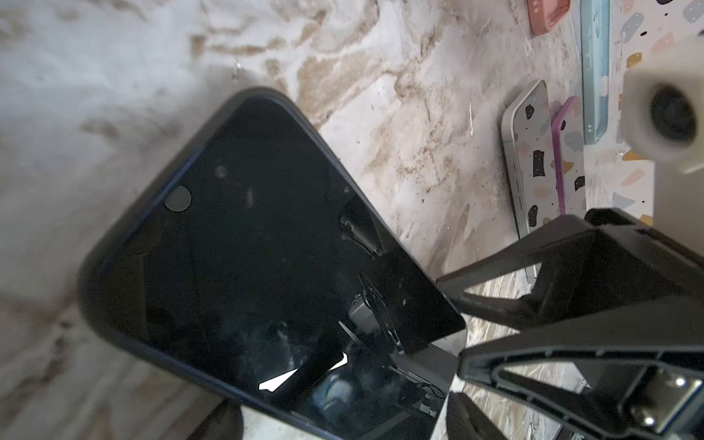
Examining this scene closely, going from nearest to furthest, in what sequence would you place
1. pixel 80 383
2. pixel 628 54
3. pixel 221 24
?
pixel 80 383
pixel 221 24
pixel 628 54

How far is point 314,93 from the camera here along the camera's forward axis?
0.112 meters

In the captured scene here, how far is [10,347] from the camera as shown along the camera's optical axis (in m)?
0.061

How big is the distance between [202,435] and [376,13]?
15.3 centimetres

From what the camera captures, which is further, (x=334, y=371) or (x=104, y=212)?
(x=334, y=371)

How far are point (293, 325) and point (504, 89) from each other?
0.213 m

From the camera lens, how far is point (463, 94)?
18.3 centimetres

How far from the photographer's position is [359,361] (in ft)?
0.358

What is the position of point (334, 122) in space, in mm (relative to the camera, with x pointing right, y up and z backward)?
(-7, 34, -119)

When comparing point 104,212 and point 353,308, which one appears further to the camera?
point 353,308

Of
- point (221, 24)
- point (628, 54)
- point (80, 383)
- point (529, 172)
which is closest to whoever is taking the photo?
point (80, 383)

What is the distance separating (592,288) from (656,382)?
48 millimetres

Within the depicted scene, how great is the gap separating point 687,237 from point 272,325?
0.552 ft

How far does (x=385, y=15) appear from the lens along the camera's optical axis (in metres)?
0.137

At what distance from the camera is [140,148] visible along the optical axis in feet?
0.252

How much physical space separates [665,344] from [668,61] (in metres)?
0.083

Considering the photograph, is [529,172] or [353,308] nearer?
[353,308]

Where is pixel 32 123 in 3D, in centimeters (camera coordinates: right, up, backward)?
(-6.8, 1.9, -6.4)

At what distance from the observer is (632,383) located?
0.110 m

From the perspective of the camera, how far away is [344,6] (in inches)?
4.79

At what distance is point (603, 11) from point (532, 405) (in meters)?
0.418

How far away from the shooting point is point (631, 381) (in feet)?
0.361

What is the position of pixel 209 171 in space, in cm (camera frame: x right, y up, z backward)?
(-3.6, 1.1, -7.7)
